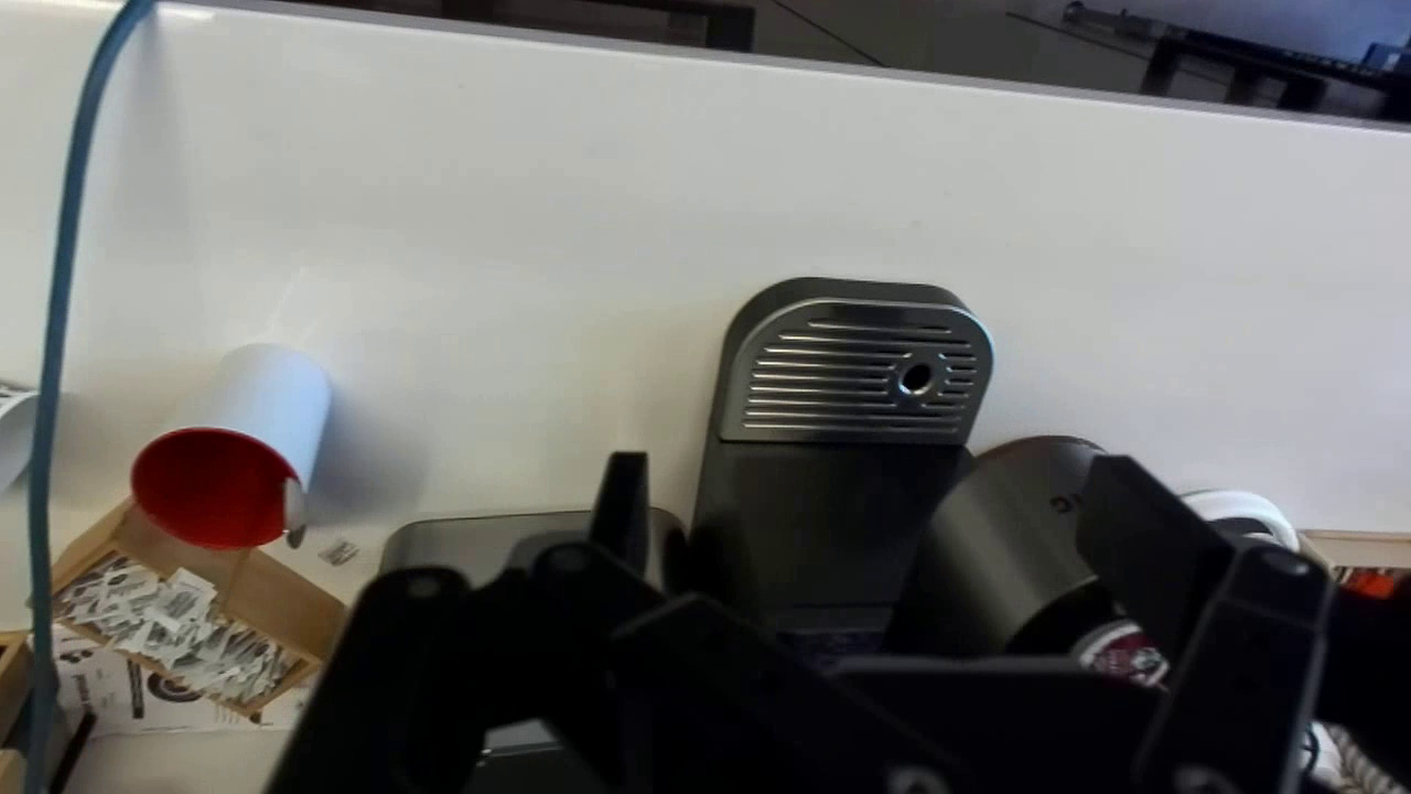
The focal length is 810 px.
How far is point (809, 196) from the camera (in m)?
0.546
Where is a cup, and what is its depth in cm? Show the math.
Position in the image: (223, 459)
Edges: (184, 540), (292, 351)
Span in the image = sqrt((292 - 184)^2 + (540 - 351)^2) = 218 px
Physical span: about 13.3 cm
Distance from the camera = focal length * physical span / span in the image = 810 * 13.3 / 218 = 49.4 cm
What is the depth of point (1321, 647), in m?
0.090
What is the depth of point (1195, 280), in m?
0.633
